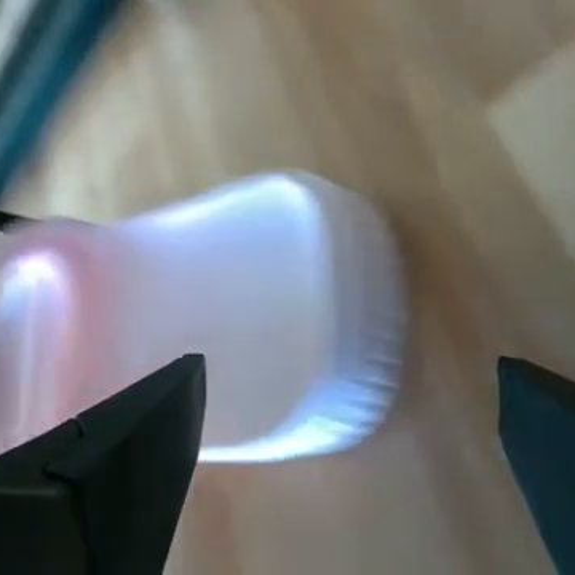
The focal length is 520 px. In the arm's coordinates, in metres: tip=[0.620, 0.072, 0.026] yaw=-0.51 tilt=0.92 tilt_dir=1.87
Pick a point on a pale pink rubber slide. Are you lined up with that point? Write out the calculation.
Pale pink rubber slide: at (248, 277)
Where the gripper would land if lowered straight down: (425, 386)
Error right in the picture: about -0.052 m
Error up in the picture: about 0.035 m
Picture right, in the arm's axes = (cos(yaw), sin(yaw)) = (cos(-0.51), sin(-0.51)) = (0.873, -0.488)
Picture up, in the arm's axes = (-sin(yaw), cos(yaw)) = (0.488, 0.873)
Move = error right * picture right + error up * picture up = -0.052 * (0.873, -0.488) + 0.035 * (0.488, 0.873) = (-0.028, 0.056) m
New position = tip + move = (0.620, 0.072) + (-0.028, 0.056) = (0.592, 0.128) m
Length of the move = sqrt((-0.028)^2 + 0.056^2) = 0.063 m
Lined up (within 0.02 m)? 0.063 >= 0.02, so no
